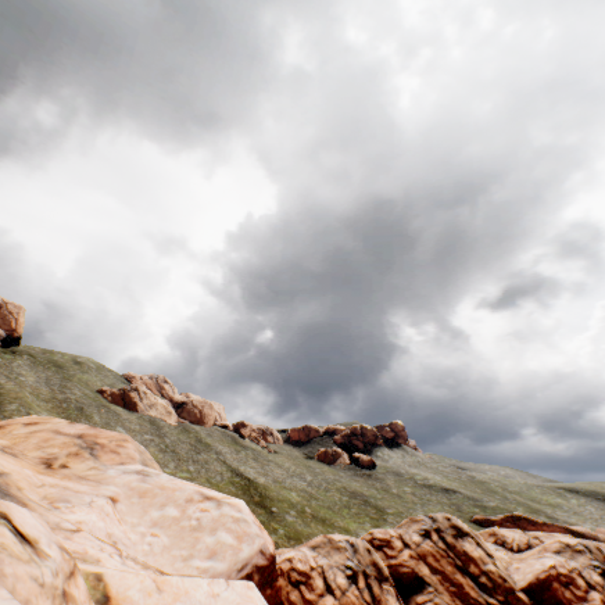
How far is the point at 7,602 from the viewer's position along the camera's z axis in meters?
5.05

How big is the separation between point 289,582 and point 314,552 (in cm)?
534

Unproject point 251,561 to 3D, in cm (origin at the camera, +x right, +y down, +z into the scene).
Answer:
(-202, 1002, 1650)

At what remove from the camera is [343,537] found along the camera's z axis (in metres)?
42.2

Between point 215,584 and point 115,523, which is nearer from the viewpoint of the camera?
point 215,584

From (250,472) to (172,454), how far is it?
13281mm

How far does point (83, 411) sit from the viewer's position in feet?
243

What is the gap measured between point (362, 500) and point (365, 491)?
4.76m

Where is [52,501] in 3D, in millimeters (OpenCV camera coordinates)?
(-9154, 7303, 15001)

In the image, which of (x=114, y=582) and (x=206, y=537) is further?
(x=206, y=537)

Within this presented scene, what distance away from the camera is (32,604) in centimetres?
595

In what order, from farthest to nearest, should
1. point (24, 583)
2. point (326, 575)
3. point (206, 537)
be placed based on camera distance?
point (326, 575)
point (206, 537)
point (24, 583)

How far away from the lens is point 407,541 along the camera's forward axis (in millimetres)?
48288

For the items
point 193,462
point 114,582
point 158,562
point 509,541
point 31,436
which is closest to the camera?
point 114,582

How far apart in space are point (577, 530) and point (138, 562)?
78.5m

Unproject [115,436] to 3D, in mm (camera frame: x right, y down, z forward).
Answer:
(-10691, 7707, 23946)

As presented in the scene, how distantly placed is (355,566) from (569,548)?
2960 centimetres

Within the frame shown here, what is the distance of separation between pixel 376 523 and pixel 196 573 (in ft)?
183

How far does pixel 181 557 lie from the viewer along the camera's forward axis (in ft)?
50.8

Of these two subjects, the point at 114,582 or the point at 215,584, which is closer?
the point at 114,582

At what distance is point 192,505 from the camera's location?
722 inches

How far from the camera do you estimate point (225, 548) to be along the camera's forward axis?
53.8ft

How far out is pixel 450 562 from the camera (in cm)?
4644
